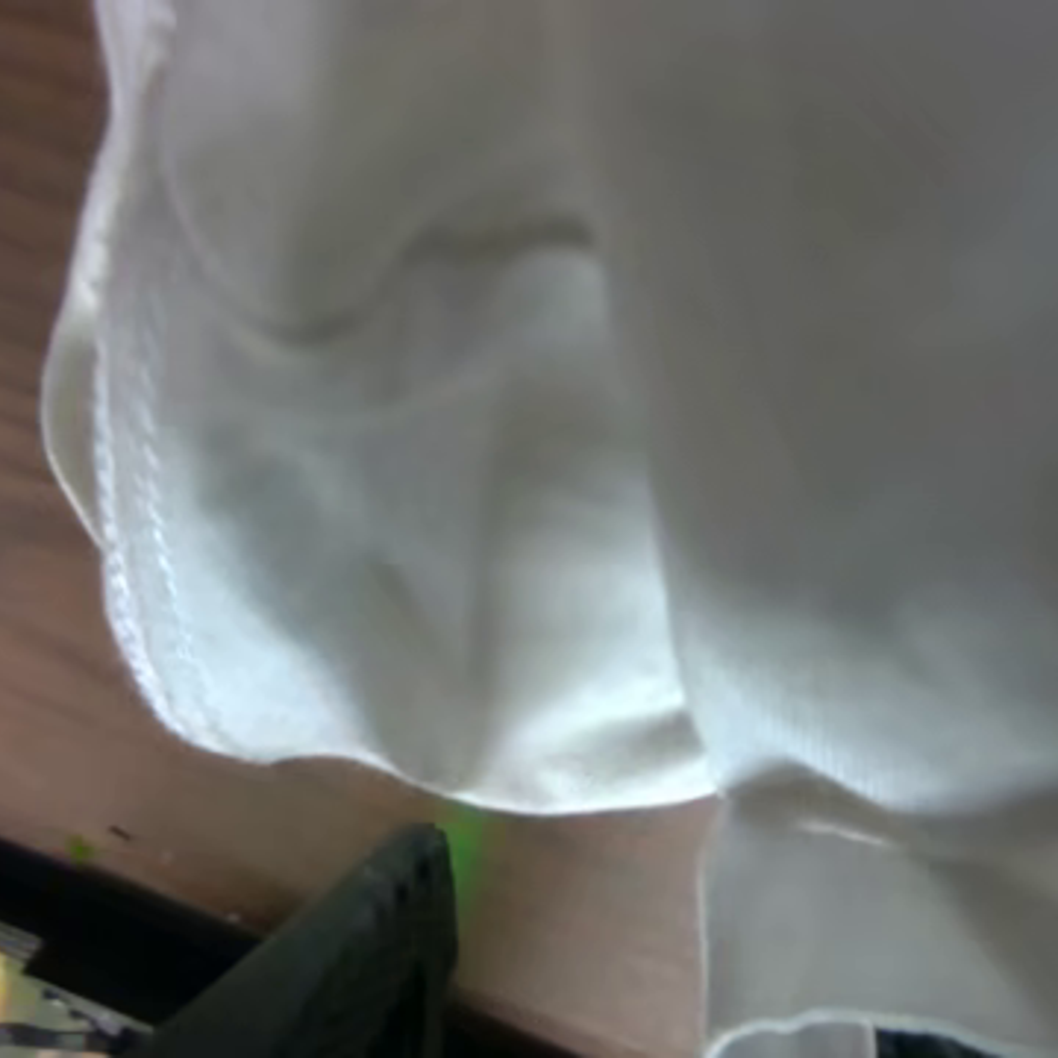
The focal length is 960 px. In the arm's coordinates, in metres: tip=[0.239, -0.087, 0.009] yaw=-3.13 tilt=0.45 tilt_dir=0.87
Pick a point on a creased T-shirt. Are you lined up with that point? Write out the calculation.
Creased T-shirt: at (853, 412)
Spot straight below the gripper: (706, 690)
Offset right in the picture ≈ 0.011 m
Offset up in the picture ≈ 0.055 m
Picture right, in the arm's axes = (cos(yaw), sin(yaw)) = (cos(-3.13), sin(-3.13)) = (-1.000, -0.012)
Picture up, in the arm's axes = (-sin(yaw), cos(yaw)) = (0.012, -1.000)
Move = offset right × picture right + offset up × picture up = 0.011 × (-1.000, -0.012) + 0.055 × (0.012, -1.000) = (-0.010, -0.055) m
New position = tip + move = (0.239, -0.087) + (-0.010, -0.055) = (0.229, -0.142) m
Length of the move = √((-0.010)² + (-0.055)²) = 0.056 m
Lined up (within 0.02 m)? 0.056 ≥ 0.02, so no
